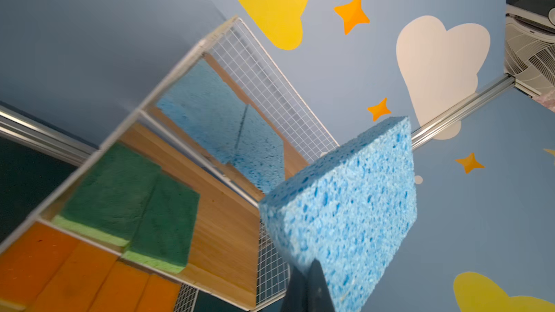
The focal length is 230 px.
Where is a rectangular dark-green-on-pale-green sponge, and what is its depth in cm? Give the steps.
Location: (158, 248)
Opposite edges: (143, 215), (191, 237)
Size in the image = √((191 − 143)² + (237 − 215)²) = 53 px
True size ≈ 6.8 cm
Depth = focal length × true size ÷ size in the image = 230 × 6.8 ÷ 53 = 29.5 cm
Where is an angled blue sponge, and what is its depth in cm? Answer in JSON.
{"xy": [259, 151], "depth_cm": 27.4}
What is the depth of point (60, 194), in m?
0.234
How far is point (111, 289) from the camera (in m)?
0.395
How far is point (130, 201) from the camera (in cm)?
28.2
